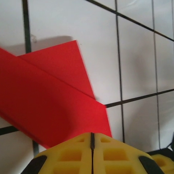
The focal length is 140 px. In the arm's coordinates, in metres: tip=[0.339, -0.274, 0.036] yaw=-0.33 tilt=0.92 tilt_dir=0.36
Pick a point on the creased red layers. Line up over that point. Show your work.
Creased red layers: pixel (48, 101)
Where the gripper would land: (71, 133)
Gap right in the picture ≈ -0.020 m
Gap up in the picture ≈ 0.025 m
Picture right, in the arm's axes = (cos(yaw), sin(yaw)) = (cos(-0.33), sin(-0.33)) = (0.946, -0.324)
Picture up, in the arm's axes = (-sin(yaw), cos(yaw)) = (0.324, 0.946)
Move = gap right × picture right + gap up × picture up = -0.020 × (0.946, -0.324) + 0.025 × (0.324, 0.946) = (-0.011, 0.030) m
Target = tip + move = (0.339, -0.274) + (-0.011, 0.030) = (0.328, -0.244) m
Length of the move = √((-0.011)² + 0.030²) = 0.032 m
Lined up before the move (within 0.02 m)? 0.032 ≥ 0.02, so no
